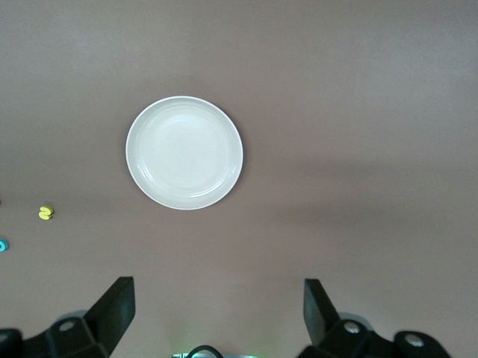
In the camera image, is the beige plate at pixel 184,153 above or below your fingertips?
above
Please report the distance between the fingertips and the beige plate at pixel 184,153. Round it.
around 15 inches
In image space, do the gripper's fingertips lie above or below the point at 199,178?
below
